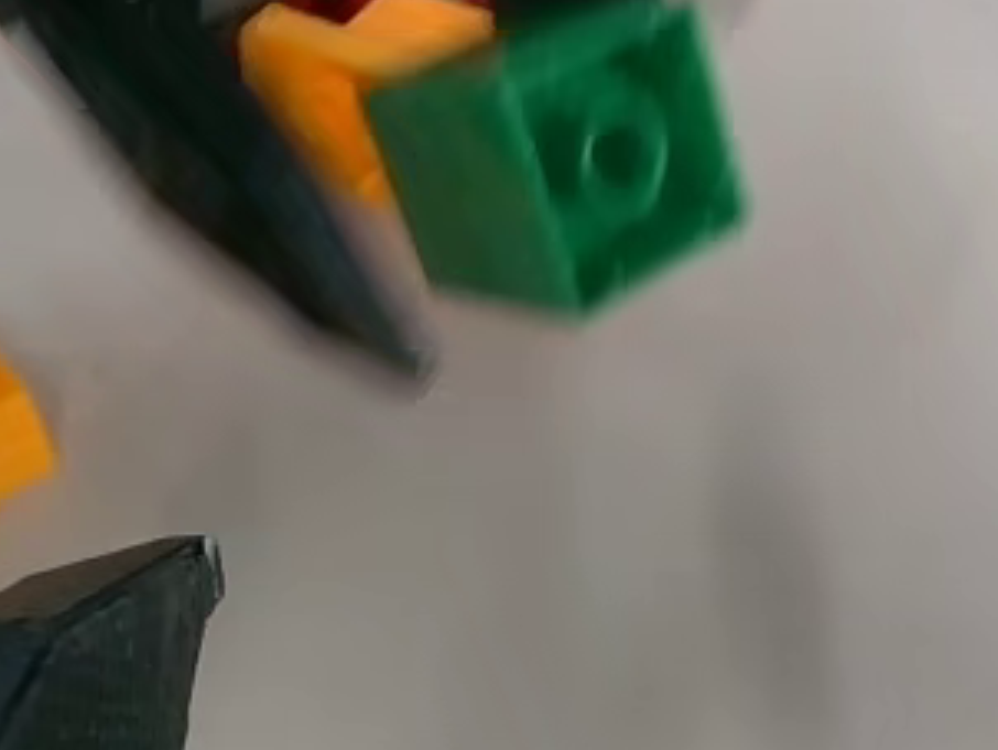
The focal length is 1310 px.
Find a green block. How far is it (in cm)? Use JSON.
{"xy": [556, 160], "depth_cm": 15.9}
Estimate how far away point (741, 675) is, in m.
0.200
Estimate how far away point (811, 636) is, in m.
0.205
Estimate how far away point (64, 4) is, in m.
0.159
